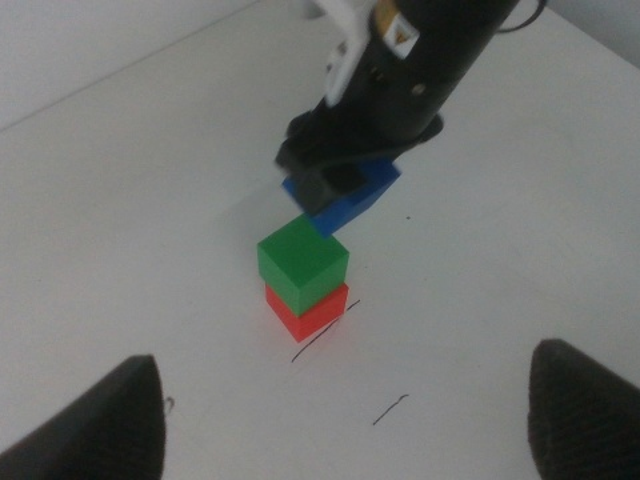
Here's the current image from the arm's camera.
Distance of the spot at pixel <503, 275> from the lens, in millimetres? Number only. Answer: 559
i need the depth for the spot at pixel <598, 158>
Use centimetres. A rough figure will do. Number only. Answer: 64
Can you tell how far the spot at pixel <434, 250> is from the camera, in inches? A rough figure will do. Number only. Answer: 23
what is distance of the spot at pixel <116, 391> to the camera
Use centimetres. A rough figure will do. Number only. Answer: 10
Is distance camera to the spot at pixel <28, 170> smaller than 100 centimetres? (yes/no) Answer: Yes
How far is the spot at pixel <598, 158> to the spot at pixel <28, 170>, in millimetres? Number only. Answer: 588
